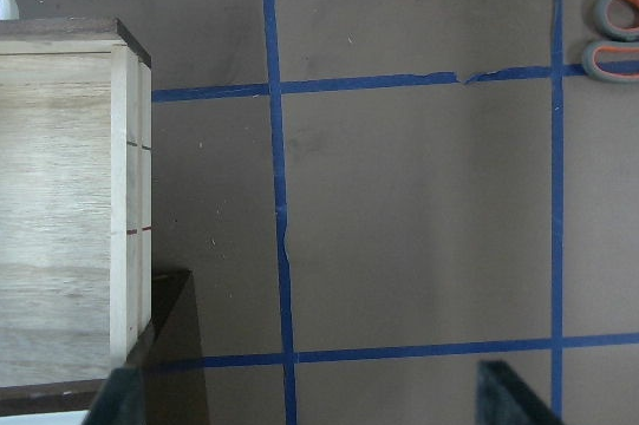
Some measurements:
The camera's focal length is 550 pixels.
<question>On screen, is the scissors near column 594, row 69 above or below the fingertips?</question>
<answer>above</answer>
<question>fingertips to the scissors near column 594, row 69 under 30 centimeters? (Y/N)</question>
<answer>N</answer>
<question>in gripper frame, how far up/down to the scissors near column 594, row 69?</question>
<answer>up by 11.5 centimeters</answer>
